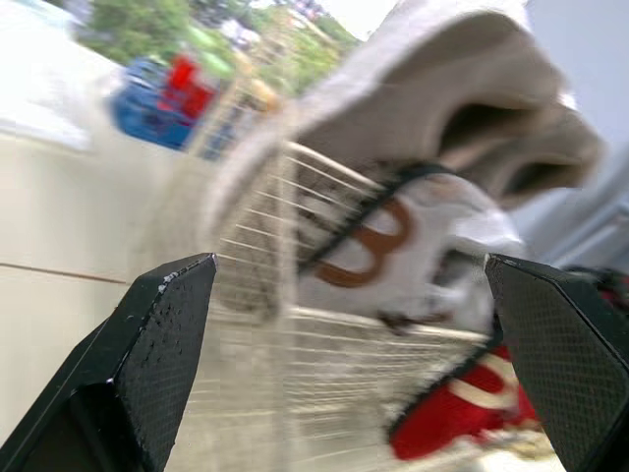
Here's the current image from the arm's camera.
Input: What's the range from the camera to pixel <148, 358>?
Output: 2.5 in
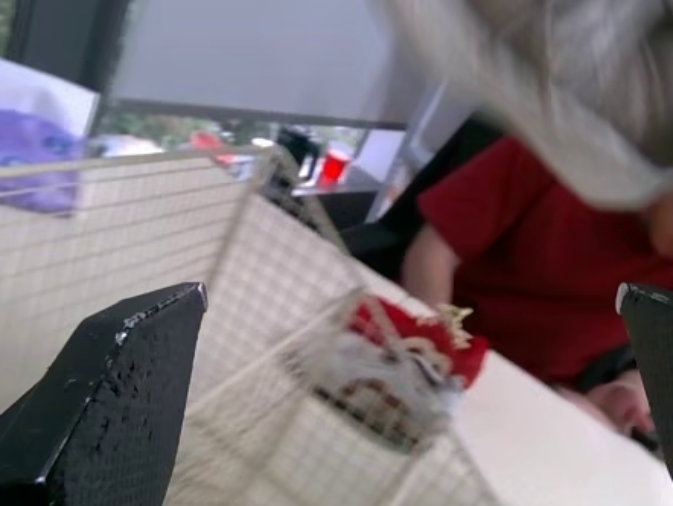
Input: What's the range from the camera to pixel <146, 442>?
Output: 3.1 in
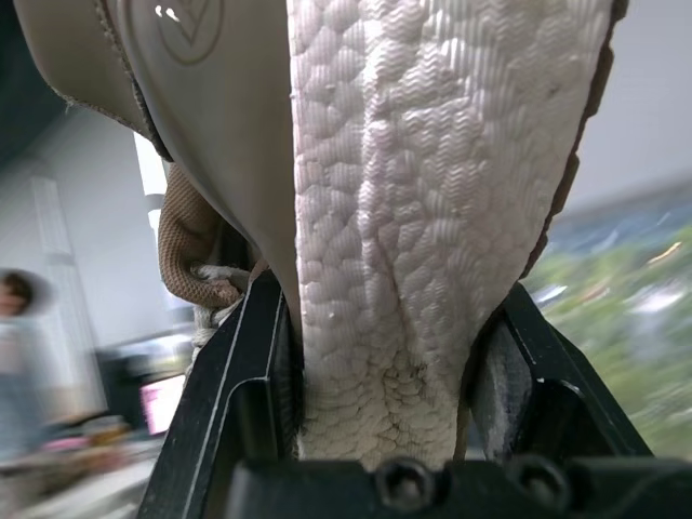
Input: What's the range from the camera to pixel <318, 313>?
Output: 2.6 in
